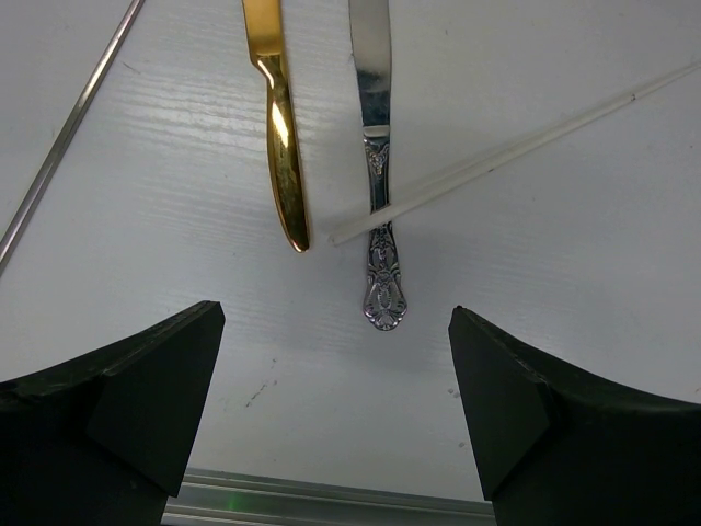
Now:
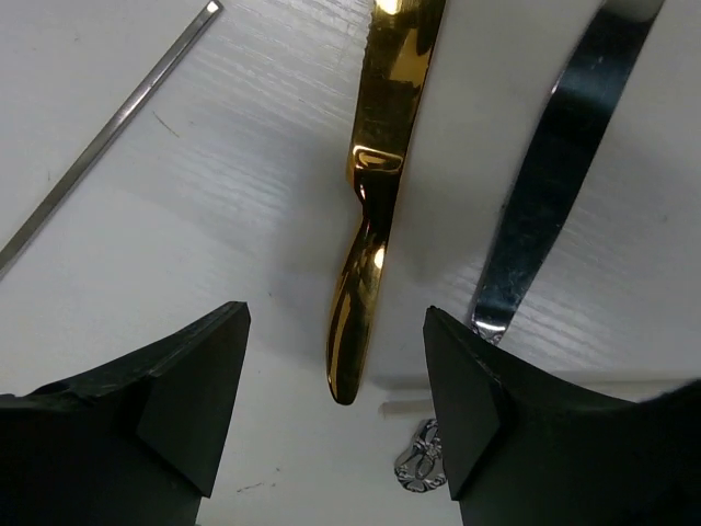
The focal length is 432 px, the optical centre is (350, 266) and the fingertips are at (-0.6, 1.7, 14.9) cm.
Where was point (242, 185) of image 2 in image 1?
[188, 95]
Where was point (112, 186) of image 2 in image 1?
[100, 125]
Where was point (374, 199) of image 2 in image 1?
[271, 66]
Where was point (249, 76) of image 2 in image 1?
[176, 18]
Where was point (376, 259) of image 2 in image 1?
[286, 106]
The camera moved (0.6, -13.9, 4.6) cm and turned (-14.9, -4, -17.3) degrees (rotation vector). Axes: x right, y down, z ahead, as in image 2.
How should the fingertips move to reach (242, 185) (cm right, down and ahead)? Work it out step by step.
Match in image 1: (188, 95)
Lens distortion: small
Without the rotation = (188, 95) rotated by (14.9, 4, 17.3) degrees = (282, -92)
Parallax in y = -92 - 185 = -277 px
Pixels from centre = -92 - 266 = -358 px
Depth = (focal length · move down - pixels from centre · move ahead) / parallax = (432 · (-13.9) - (-358) · 4.6) / (-277) = (-6004.8 - (-1646.8)) / (-277) = -4358 / (-277) = 15.7 cm
Right of the camera = (x - centre x) · depth / focal length = (242 - 350) · 15.7 / 432 = -3.9 cm
Down from the camera = (y - centre y) · depth / focal length = (185 - 266) · 15.7 / 432 = -2.9 cm
Offset = (right, down, depth) - fingertips = (-3.9, -2.9, 15.7) - (-0.6, 1.7, 14.9) = (-3.3, -4.6, 0.8) cm
Between the fingers? no
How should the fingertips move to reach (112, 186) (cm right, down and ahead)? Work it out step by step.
Match in image 1: (100, 125)
Lens distortion: small
Without the rotation = (100, 125) rotated by (14.9, 4, 17.3) degrees = (180, -81)
Parallax in y = -81 - 186 = -267 px
Pixels from centre = -81 - 266 = -347 px
Depth = (focal length · move down - pixels from centre · move ahead) / parallax = (432 · (-13.9) - (-347) · 4.6) / (-267) = (-6004.8 - (-1596.2)) / (-267) = -4408.6 / (-267) = 16.5 cm
Right of the camera = (x - centre x) · depth / focal length = (112 - 350) · 16.5 / 432 = -9.1 cm
Down from the camera = (y - centre y) · depth / focal length = (186 - 266) · 16.5 / 432 = -3.1 cm
Offset = (right, down, depth) - fingertips = (-9.1, -3.1, 16.5) - (-0.6, 1.7, 14.9) = (-8.5, -4.8, 1.6) cm
Between the fingers? no
